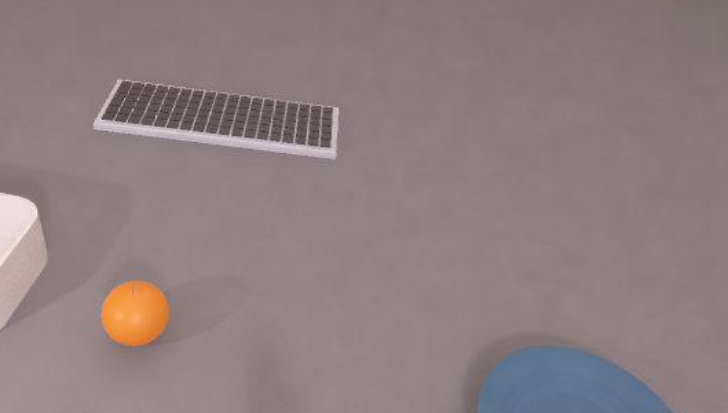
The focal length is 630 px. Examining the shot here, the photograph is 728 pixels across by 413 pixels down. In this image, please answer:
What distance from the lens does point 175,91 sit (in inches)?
39.08

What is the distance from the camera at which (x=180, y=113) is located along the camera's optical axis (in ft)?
3.11

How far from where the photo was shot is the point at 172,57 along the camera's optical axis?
3.633 ft

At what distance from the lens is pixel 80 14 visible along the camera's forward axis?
117.5cm

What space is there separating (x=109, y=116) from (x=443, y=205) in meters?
0.51

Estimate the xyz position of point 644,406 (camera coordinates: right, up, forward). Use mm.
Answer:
(293, -210, 677)

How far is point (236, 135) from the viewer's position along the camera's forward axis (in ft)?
3.05

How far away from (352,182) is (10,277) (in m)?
0.46

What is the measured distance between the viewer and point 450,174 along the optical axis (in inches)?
38.26

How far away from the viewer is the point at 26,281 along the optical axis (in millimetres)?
664

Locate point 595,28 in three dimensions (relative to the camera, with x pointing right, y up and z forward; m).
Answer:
(0.532, 0.412, 1.513)

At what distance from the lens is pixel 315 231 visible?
32.38 inches

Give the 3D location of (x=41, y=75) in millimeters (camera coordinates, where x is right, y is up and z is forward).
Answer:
(-521, 213, 998)

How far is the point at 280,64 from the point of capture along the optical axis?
1.15m
